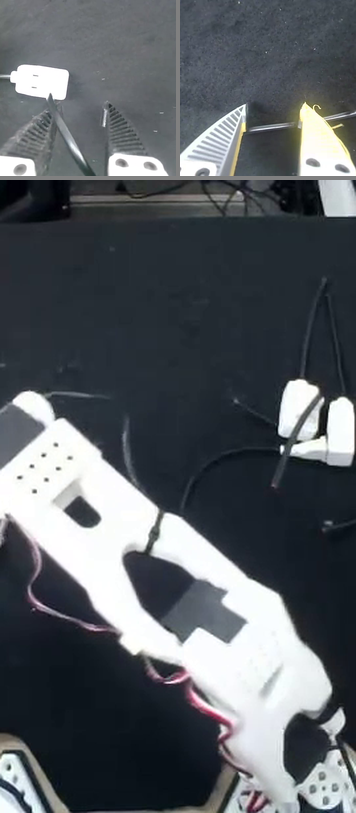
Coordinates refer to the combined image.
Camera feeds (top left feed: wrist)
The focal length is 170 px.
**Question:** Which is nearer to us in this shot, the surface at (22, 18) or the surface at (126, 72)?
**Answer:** The surface at (22, 18)

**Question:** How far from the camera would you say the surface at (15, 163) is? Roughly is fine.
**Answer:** Approx. 71 mm

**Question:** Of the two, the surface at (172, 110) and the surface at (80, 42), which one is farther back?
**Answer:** The surface at (172, 110)

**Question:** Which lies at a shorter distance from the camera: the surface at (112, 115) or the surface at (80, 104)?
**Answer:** The surface at (112, 115)

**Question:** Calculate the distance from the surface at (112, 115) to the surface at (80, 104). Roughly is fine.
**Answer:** Approx. 77 mm

